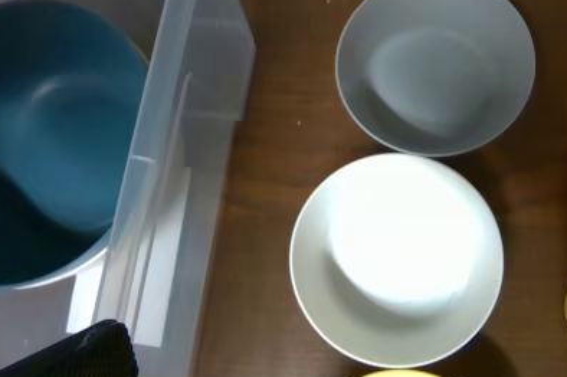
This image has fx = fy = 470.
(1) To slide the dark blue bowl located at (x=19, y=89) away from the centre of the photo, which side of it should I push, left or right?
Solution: Right.
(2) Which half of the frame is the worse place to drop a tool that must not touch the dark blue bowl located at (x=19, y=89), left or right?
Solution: Left.
